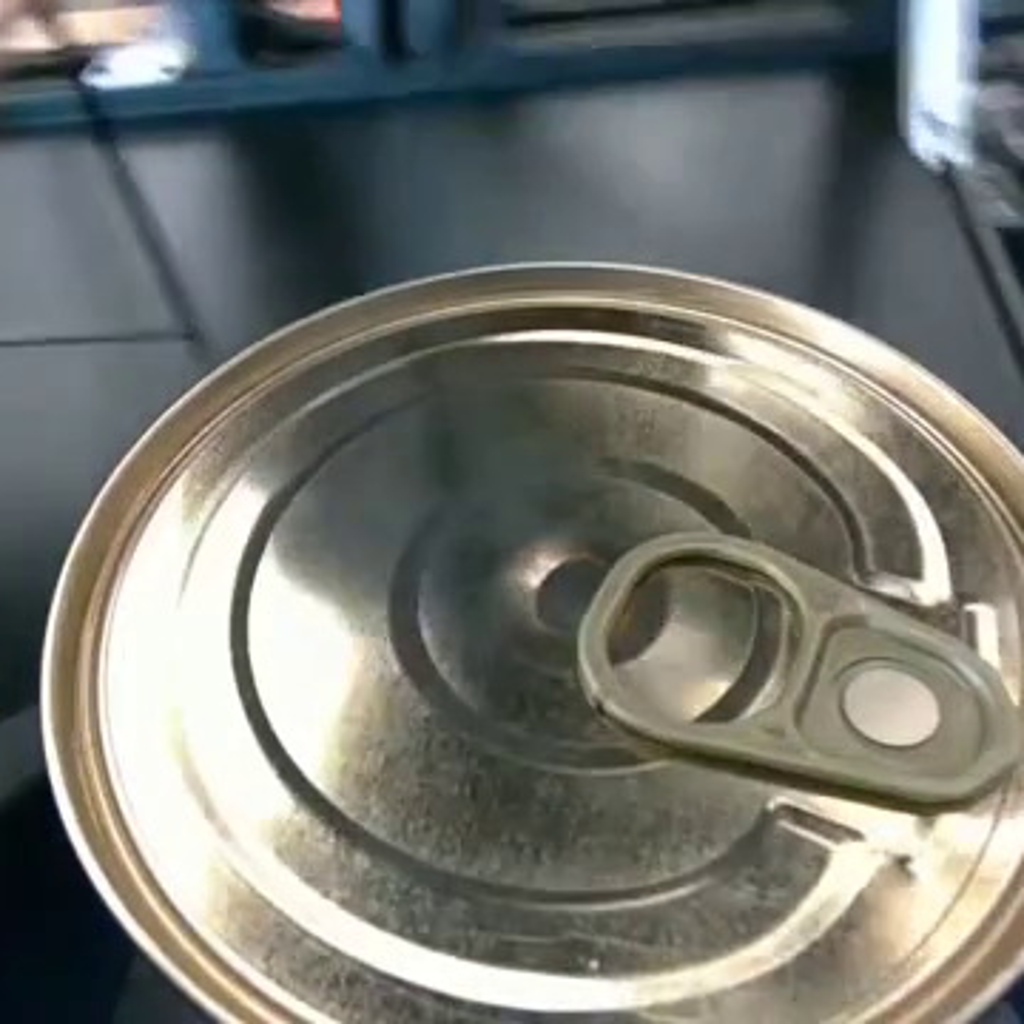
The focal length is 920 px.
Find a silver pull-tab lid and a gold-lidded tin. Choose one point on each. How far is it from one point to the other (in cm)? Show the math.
Silver pull-tab lid: at (883, 723), depth ~ 7.2 cm
Gold-lidded tin: at (393, 837), depth ~ 7.2 cm
Offset in the image plane ~ 3.9 cm
Depth offset = 7.2 - 7.2 = 0.0 cm
Distance = sqrt(offset in the image plane**2 + depth offset**2) = sqrt(3.9**2 + 0.0**2) = 3.9 cm
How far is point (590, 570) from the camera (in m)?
0.084
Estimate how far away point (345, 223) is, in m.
0.442
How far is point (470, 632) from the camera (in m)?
0.083
